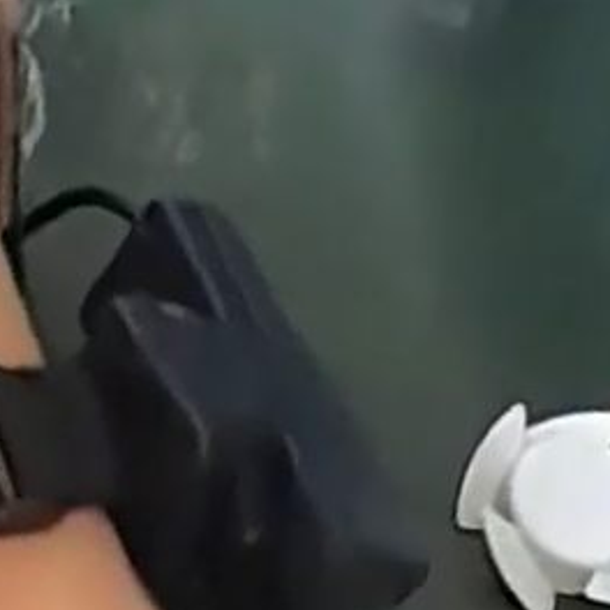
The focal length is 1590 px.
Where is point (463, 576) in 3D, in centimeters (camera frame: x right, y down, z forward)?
(3.0, 5.2, 30.2)

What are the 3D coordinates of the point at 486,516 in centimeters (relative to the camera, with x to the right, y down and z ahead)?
(3.3, 3.9, 29.1)

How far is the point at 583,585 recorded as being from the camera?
0.289 metres

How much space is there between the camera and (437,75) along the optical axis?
386 mm

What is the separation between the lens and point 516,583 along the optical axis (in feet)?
0.956

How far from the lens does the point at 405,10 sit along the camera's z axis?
37.3 cm

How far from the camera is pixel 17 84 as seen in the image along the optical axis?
0.361 meters

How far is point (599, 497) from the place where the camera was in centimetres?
29.6

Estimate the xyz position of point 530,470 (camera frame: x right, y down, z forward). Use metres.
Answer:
(0.042, 0.031, 0.295)

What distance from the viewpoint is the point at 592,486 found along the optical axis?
0.297 meters

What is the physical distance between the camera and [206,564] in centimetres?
24.3

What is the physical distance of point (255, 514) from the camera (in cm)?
24.1
